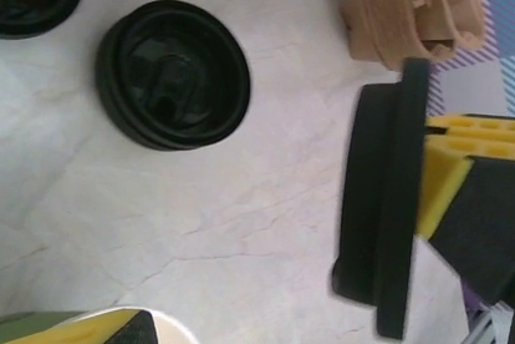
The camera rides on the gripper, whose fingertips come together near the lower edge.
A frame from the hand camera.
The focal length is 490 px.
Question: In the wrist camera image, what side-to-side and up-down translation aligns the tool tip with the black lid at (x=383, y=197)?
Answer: 1.4 centimetres right, 0.5 centimetres up.

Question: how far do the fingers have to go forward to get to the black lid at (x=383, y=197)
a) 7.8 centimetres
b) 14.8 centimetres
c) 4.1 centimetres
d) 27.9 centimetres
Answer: c

